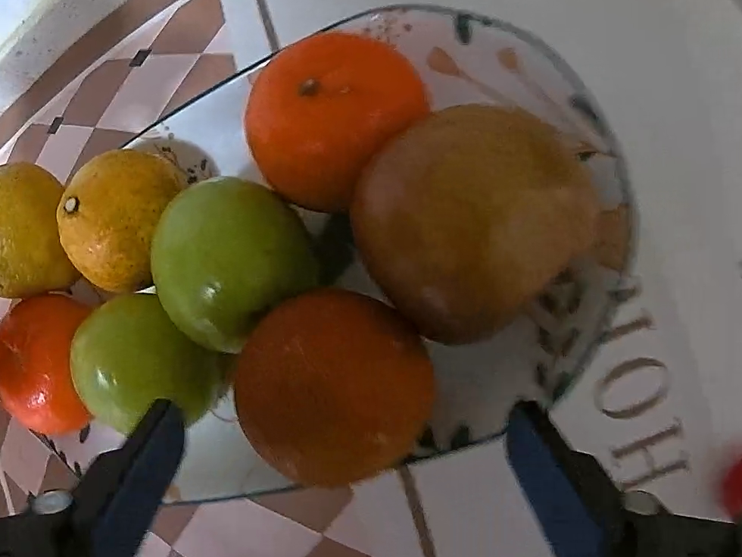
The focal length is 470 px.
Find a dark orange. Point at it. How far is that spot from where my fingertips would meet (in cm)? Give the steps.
Where the fingertips would meet: pixel (347, 408), depth ≈ 12.9 cm
Dark orange: pixel (336, 387), depth ≈ 10.3 cm
Forward = object depth − fingertip depth = 10.3 − 12.9 = -2.6 cm
Right of the fingertips ≈ -0.3 cm
Down from the fingertips ≈ -1.2 cm
Distance = √(forward² + right² + down²) = √((-2.6)² + (-0.3)² + (-1.2)²) = 2.9 cm
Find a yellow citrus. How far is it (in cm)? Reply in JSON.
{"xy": [14, 232], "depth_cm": 15.4}
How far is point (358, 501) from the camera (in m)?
0.162
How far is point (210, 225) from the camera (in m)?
0.130
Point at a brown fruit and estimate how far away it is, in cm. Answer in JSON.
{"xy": [472, 220], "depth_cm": 9.6}
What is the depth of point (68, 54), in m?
0.267
